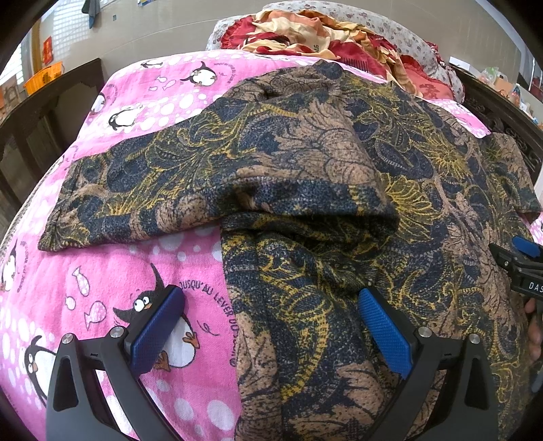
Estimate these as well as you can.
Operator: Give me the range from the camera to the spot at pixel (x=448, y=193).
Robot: approximately 5.6 inches
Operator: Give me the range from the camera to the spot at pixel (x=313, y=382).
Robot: approximately 2.6 inches
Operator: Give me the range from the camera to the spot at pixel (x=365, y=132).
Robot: approximately 6.8 inches
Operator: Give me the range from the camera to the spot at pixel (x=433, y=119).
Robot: approximately 7.8 inches
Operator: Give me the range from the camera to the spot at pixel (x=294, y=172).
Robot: approximately 3.7 inches
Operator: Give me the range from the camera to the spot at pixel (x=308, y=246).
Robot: approximately 4.2 inches
